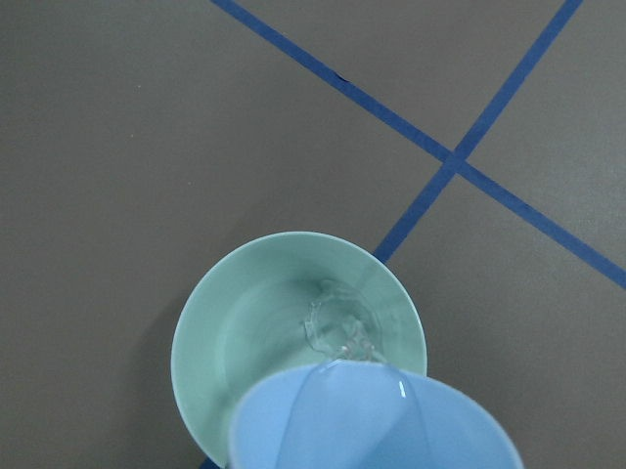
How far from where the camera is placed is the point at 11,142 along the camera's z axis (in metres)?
0.288

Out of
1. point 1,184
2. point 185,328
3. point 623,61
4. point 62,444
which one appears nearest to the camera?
point 185,328

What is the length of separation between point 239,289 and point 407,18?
0.747 feet

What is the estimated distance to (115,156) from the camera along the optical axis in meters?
0.286

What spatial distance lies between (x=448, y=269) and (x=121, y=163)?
21.3 centimetres

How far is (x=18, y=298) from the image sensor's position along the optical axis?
10.27 inches

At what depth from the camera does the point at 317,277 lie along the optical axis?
0.246 meters

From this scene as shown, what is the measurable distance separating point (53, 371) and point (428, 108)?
0.278 meters

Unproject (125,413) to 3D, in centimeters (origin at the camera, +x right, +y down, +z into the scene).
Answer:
(-10.2, 9.9, 24.5)

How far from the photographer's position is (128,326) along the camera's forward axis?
0.845 feet

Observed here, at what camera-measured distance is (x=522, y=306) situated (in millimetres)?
264

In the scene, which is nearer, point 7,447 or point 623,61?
point 7,447

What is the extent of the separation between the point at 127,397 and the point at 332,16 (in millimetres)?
280

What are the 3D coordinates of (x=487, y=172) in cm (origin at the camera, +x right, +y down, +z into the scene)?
(11.1, -3.9, 28.8)

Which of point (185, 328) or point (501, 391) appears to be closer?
point (185, 328)

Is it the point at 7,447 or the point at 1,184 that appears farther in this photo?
the point at 1,184

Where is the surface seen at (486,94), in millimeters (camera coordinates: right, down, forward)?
(117, -94, 304)

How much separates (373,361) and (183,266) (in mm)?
122

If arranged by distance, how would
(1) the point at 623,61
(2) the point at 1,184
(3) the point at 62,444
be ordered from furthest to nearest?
1. (1) the point at 623,61
2. (2) the point at 1,184
3. (3) the point at 62,444

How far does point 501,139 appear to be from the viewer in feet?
0.968

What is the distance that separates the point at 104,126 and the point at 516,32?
0.291 m

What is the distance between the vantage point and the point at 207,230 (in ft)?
0.898

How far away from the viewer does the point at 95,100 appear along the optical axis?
0.298m
